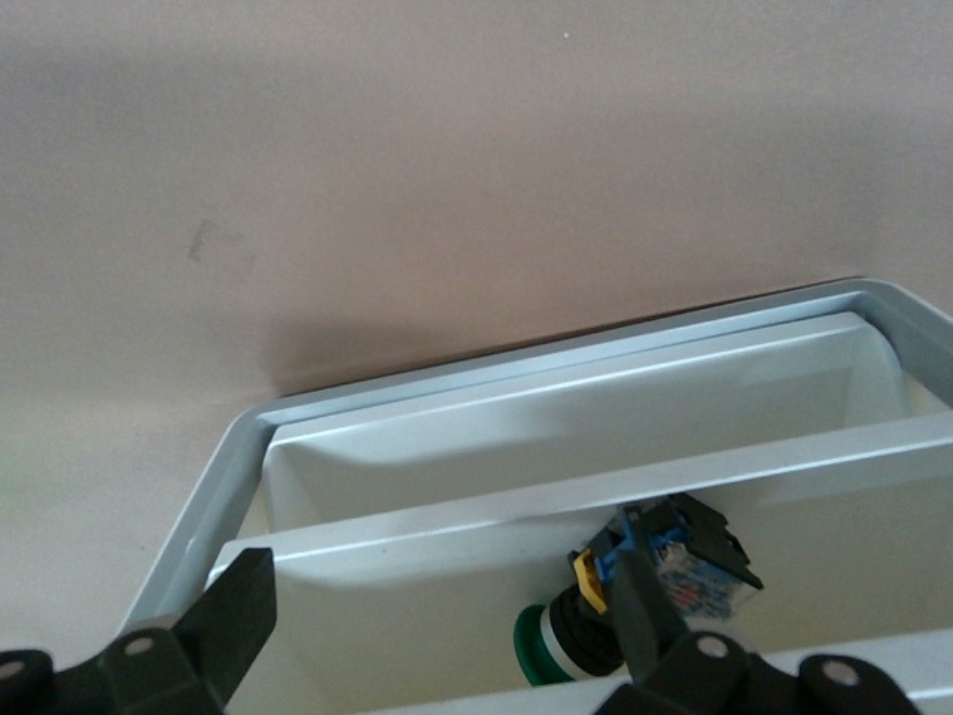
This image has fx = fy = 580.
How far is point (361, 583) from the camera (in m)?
0.199
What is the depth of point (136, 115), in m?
0.203
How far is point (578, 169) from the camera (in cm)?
21.3
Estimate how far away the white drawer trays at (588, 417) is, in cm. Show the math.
Physical size ≈ 25.3 cm
Endpoints: (265, 476), (896, 362)
Size in pixels = √((896 − 265)² + (476 − 362)²) = 641 px
Distance from the camera = focal length × physical size / size in pixels = 580 × 25.3 / 641 = 22.9 cm
